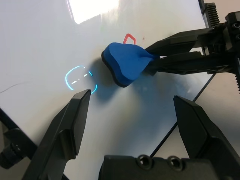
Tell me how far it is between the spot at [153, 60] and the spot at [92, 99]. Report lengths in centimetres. 8.4
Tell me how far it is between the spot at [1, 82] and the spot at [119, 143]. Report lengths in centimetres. 13.0
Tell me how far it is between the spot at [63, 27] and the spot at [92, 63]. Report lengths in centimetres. 4.4
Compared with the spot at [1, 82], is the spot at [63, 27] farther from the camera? Yes.
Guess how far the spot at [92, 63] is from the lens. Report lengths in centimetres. 16.1
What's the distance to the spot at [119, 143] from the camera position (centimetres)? 17.5
